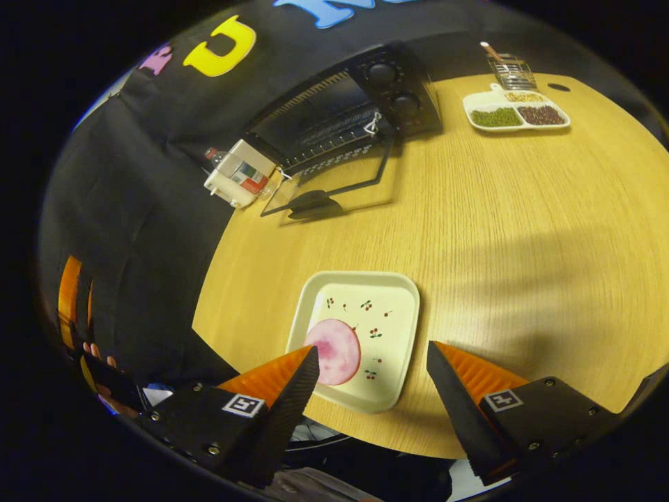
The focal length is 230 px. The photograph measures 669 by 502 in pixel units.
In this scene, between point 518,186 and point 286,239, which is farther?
point 286,239

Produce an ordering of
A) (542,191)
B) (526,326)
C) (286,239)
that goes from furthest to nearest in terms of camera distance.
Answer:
(286,239) > (542,191) > (526,326)

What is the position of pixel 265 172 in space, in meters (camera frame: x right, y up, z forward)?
(-0.208, 0.258, 0.597)

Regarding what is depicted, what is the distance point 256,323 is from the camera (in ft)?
1.091

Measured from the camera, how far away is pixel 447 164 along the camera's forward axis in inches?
9.24

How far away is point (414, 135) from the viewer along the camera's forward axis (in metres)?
0.293

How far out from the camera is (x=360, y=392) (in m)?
0.177

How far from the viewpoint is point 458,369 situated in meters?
0.092

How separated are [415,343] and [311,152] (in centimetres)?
35.3

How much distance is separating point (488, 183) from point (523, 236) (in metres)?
0.081

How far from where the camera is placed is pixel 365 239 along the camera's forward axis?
0.865ft

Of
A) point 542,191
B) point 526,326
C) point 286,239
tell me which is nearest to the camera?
point 526,326

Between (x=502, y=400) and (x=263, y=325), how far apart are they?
32.5cm

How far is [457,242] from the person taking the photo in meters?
0.187

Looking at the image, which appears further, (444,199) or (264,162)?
(264,162)

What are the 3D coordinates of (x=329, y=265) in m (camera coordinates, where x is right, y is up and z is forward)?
(-0.006, -0.021, 0.281)

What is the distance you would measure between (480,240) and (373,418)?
220 mm

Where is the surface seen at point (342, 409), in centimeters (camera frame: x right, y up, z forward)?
(0.0, -18.6, 17.7)

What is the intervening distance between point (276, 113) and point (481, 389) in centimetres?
43.8

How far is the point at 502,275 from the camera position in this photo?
5.74 inches

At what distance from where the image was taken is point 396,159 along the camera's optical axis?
0.982 feet

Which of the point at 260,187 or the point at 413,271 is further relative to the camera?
the point at 260,187

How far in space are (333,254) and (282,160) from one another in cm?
26.0
